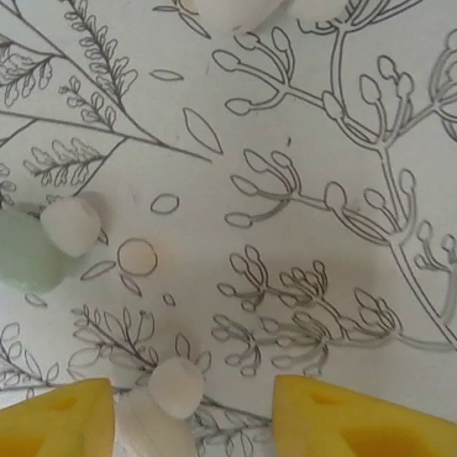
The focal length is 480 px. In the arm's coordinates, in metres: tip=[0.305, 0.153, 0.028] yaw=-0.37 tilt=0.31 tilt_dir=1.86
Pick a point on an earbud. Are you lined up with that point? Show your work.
Earbud: at (159, 421)
Going straight down, the gripper lands at: (202, 374)
Gap right in the picture ≈ -0.009 m
Gap up in the picture ≈ -0.011 m
Picture right, in the arm's axes = (cos(yaw), sin(yaw)) = (cos(-0.37), sin(-0.37)) = (0.932, -0.362)
Picture up, in the arm's axes = (-sin(yaw), cos(yaw)) = (0.362, 0.932)
Move = gap right × picture right + gap up × picture up = -0.009 × (0.932, -0.362) + (-0.011) × (0.362, 0.932) = (-0.012, -0.007) m
Goal = tip + move = (0.305, 0.153) + (-0.012, -0.007) = (0.293, 0.146) m
Distance to move = √((-0.012)² + (-0.007)²) = 0.014 m
Lined up (within 0.02 m)? 0.014 < 0.02, so yes
